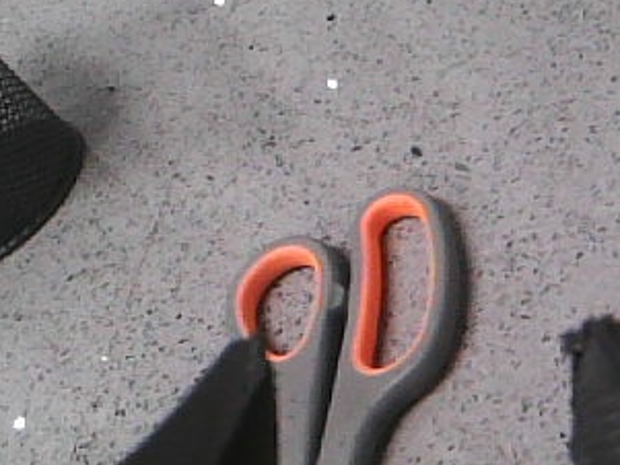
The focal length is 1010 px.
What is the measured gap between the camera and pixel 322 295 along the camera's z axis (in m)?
0.307

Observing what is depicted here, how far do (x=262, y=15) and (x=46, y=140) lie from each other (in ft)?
0.337

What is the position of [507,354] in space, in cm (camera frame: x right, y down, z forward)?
(5.4, 3.3, 27.4)

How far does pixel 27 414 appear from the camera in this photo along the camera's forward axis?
0.354m

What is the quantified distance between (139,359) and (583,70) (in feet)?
0.570

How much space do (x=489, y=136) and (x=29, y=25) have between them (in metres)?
0.299

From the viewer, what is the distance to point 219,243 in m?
0.359

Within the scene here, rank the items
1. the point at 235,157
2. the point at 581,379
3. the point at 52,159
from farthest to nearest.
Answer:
the point at 52,159, the point at 235,157, the point at 581,379

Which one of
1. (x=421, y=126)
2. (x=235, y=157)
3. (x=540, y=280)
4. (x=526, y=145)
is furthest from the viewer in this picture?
(x=235, y=157)

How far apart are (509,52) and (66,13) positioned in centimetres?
26.6

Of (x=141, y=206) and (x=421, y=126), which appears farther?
(x=141, y=206)

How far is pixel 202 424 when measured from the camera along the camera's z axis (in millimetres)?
94

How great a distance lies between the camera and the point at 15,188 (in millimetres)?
408

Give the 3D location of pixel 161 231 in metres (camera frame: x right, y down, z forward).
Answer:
(-0.053, -0.001, 0.378)

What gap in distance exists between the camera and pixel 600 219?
284 mm

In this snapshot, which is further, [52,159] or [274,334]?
[52,159]

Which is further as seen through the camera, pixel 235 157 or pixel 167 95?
pixel 167 95

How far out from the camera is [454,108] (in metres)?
0.342

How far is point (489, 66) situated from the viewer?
1.135 ft

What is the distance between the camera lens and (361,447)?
27.3 cm

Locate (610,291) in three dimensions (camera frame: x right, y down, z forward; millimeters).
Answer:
(81, 16, 268)

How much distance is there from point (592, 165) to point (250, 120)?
0.147m

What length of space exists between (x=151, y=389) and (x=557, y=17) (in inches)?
7.26
